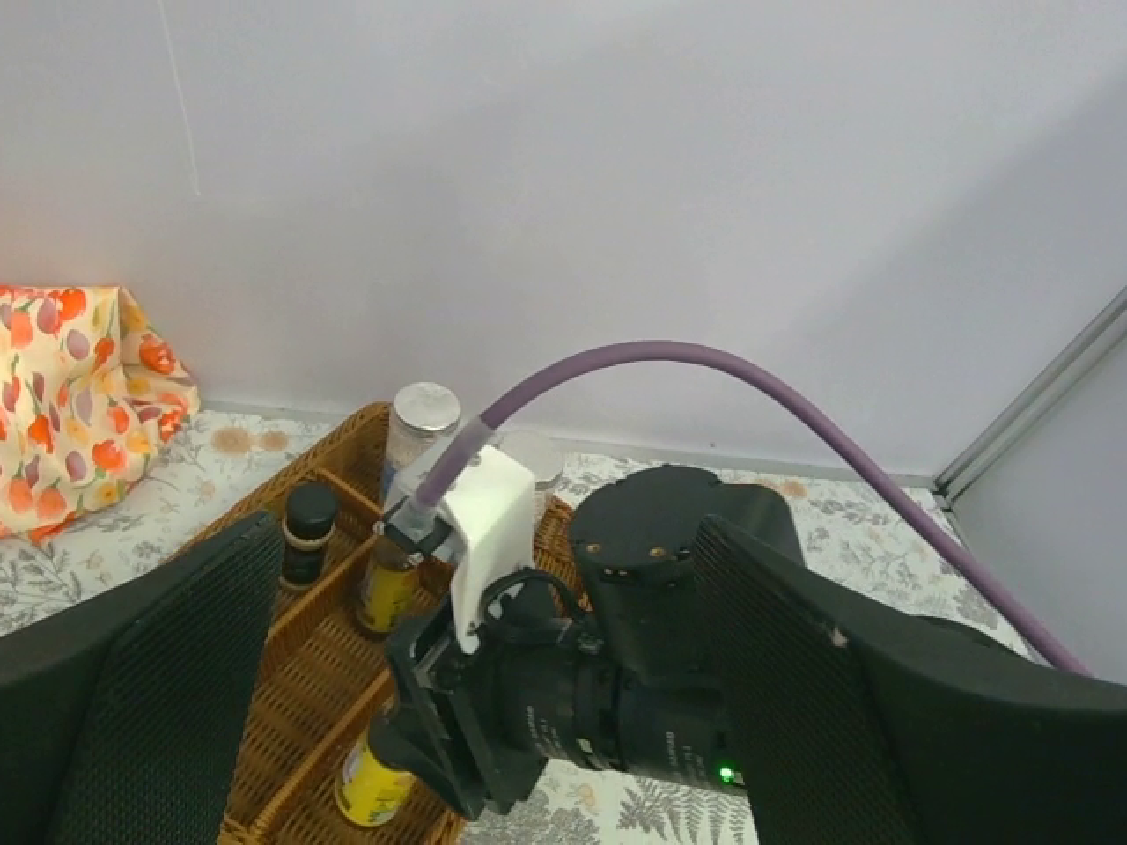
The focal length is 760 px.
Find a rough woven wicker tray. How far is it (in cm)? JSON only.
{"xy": [323, 690], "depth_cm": 59.7}
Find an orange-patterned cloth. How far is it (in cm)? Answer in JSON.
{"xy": [32, 382], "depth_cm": 60.9}
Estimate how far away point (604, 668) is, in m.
0.29
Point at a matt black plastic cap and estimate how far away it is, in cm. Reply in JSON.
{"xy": [312, 502], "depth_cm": 59.2}
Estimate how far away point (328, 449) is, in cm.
70.2
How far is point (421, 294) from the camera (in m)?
0.73
